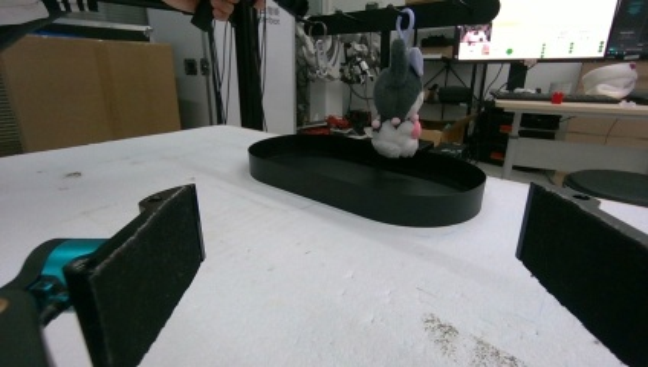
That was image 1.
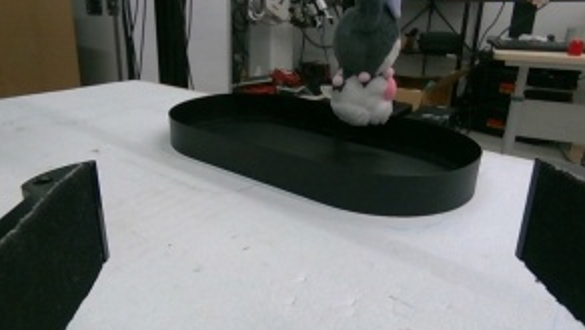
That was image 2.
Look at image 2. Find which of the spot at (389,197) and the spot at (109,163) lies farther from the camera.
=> The spot at (109,163).
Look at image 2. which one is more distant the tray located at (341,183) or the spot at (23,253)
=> The tray located at (341,183).
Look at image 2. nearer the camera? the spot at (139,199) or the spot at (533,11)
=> The spot at (139,199).
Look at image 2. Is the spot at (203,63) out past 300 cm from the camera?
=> Nope.
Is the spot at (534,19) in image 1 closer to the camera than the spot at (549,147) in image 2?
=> Yep.
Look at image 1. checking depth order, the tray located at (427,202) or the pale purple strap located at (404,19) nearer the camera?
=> The tray.
